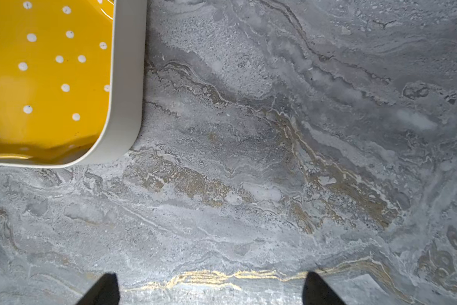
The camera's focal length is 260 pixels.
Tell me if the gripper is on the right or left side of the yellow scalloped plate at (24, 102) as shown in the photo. right
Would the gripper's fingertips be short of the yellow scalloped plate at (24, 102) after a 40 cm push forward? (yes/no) No.
